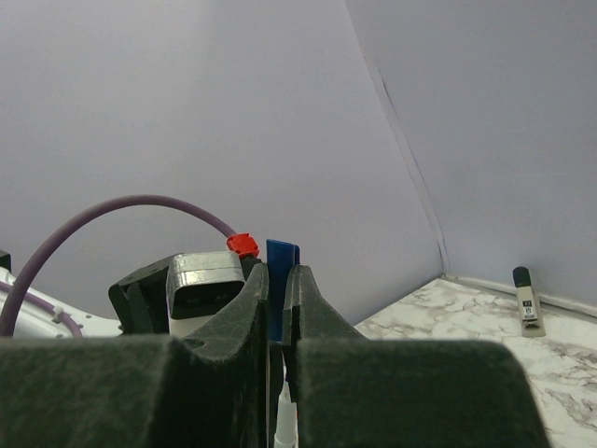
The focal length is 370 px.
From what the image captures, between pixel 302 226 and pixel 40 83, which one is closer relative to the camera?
pixel 40 83

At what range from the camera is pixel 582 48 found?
0.476 m

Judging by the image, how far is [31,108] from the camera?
0.627 metres

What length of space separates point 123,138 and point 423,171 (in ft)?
2.138

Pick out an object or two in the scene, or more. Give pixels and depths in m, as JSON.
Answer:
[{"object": "blue cap", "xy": [282, 269], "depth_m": 0.135}]

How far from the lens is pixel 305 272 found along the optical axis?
130mm

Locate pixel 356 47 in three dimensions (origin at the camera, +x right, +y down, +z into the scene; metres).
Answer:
(0.129, -0.408, 0.835)

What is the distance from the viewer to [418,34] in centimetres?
71.3

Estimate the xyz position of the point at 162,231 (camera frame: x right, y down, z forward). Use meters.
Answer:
(-0.268, 0.010, 0.714)

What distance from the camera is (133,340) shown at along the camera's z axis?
3.7 cm

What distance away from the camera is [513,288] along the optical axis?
740 millimetres

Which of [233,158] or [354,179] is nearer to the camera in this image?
[233,158]

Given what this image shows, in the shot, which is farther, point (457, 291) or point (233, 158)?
point (457, 291)

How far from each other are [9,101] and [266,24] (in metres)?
0.492

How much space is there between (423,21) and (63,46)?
655 millimetres

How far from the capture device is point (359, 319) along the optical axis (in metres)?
0.877

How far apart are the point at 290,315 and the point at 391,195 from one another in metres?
0.830

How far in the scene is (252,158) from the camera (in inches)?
30.16
